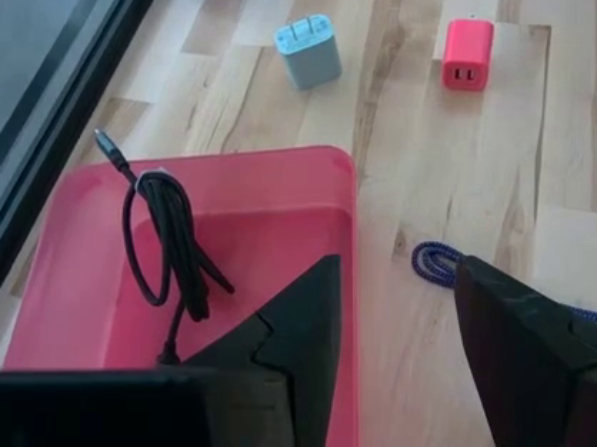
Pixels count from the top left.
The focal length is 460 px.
If the pink cube at pixel column 467, row 53 is the target, which direction of camera turn would correct the aim, left or right?
right
With the origin at the pale teal cube at pixel column 307, row 53 and x increasing to the right in the image, is the pink cube at pixel column 467, row 53's x coordinate positive or negative?
positive
Measuring the gap starting at the pale teal cube at pixel column 307, row 53 and ending at the gripper, which direction would the ruler point, from the camera's view, right or left?
right
